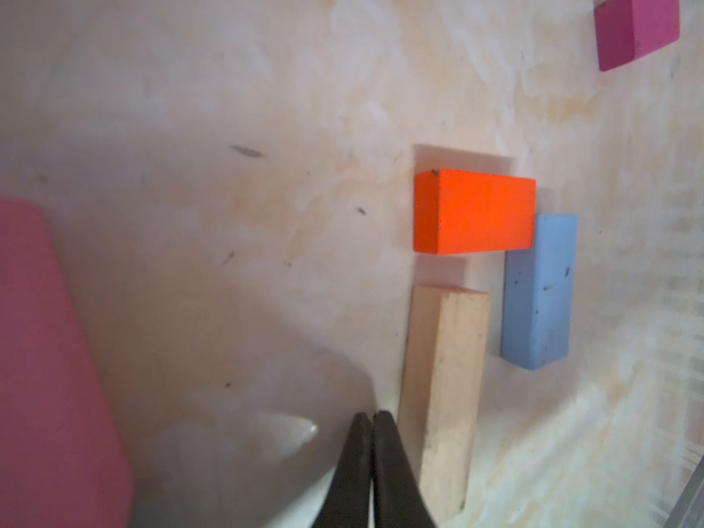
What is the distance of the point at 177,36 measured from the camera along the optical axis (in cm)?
6.5

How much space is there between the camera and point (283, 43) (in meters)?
0.074

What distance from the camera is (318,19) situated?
0.077 m

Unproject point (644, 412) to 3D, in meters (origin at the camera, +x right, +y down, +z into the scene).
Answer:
(0.237, 0.112, 0.226)

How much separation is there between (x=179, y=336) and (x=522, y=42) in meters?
0.153

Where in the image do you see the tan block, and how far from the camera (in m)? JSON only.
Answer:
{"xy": [443, 392], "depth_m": 0.095}

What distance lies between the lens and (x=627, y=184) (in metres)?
0.172

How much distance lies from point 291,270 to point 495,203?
0.070 meters

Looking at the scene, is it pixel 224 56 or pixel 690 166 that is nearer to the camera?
pixel 224 56

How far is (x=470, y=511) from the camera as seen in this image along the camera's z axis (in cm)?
13.0

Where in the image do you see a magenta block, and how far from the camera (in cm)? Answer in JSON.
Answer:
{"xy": [634, 31], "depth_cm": 13.0}

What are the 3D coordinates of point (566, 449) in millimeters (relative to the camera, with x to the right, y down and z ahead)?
(127, 102, 168)

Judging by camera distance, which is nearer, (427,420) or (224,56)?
(224,56)

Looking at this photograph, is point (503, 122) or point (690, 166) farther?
point (690, 166)

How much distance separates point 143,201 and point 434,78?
90 millimetres

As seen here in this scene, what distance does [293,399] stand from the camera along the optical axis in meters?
0.086

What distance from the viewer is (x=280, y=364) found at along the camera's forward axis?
8.3cm

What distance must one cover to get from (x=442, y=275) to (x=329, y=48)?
0.075 metres

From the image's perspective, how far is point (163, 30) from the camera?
6.4 centimetres
